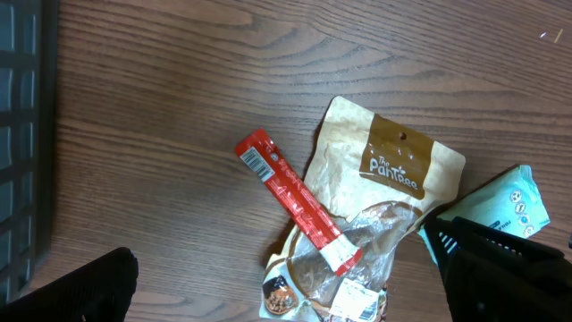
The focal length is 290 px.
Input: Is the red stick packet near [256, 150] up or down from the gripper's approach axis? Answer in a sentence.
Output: It's down in the gripper's frame.
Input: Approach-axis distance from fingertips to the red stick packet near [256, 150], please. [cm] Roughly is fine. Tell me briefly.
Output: 17 cm more.
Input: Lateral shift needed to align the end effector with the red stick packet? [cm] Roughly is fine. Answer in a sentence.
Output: It's 3 cm left.
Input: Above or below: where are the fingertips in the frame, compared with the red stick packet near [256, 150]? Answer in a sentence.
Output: In the frame, the fingertips are below the red stick packet near [256, 150].
